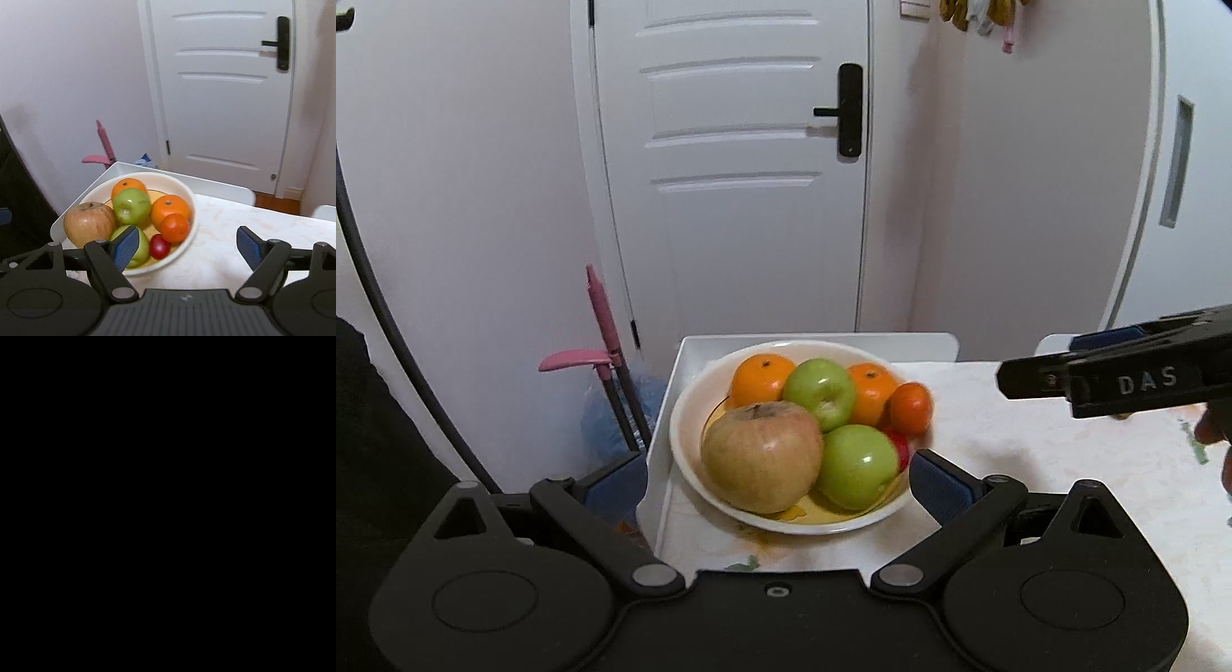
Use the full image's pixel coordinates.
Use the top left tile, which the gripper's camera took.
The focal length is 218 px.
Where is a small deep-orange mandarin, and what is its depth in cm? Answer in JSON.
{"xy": [175, 228], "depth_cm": 26.8}
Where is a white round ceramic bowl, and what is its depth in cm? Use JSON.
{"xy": [183, 185], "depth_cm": 35.9}
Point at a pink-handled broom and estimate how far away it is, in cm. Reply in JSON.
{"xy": [106, 140], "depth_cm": 54.4}
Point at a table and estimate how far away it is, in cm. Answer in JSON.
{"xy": [285, 232], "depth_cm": 30.3}
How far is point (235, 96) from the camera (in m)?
1.103
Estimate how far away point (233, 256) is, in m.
0.285
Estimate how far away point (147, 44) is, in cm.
107.2
